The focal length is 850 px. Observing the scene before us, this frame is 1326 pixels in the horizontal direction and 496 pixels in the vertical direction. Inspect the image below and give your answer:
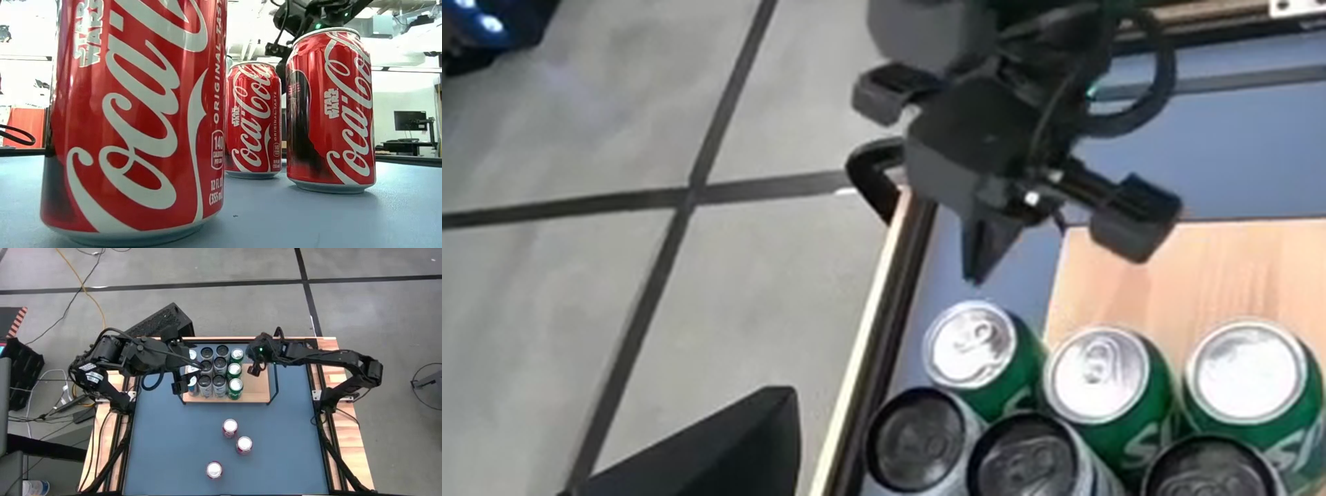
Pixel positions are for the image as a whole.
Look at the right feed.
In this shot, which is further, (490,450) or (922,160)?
(490,450)

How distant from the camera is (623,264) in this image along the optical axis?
7.069 feet

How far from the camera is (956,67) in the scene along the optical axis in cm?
34.5

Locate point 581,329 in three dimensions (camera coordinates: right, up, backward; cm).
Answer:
(-70.7, -19.8, -211.2)

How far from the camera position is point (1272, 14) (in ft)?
2.167

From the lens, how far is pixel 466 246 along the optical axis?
8.292 feet

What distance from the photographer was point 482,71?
306.0 centimetres

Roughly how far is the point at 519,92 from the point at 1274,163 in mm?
2712

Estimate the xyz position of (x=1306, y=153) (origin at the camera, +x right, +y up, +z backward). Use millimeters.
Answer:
(318, 72, -604)

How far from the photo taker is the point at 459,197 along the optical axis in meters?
2.692

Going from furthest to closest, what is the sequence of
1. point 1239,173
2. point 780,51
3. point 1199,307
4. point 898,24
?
point 780,51
point 1239,173
point 1199,307
point 898,24

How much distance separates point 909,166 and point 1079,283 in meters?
0.237

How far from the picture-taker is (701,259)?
2024 millimetres

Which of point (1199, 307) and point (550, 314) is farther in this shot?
point (550, 314)

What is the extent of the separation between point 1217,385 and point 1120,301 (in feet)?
0.597

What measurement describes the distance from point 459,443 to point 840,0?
4.732ft

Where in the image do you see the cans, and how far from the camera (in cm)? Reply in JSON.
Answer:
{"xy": [1052, 495], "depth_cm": 36.2}

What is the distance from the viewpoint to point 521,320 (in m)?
2.242
